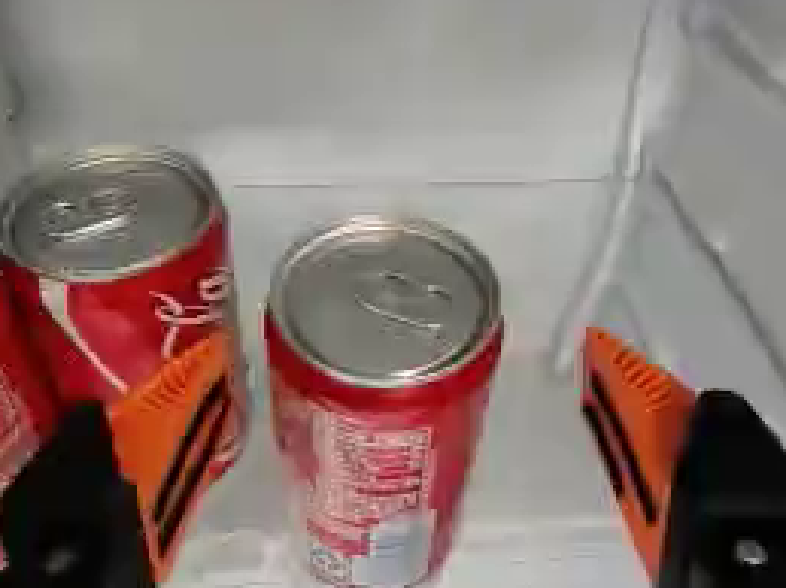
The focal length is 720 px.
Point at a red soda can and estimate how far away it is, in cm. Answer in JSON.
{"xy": [113, 237], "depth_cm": 17.8}
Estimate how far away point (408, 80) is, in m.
0.364
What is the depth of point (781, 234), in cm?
28.5
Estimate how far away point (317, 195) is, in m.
0.388
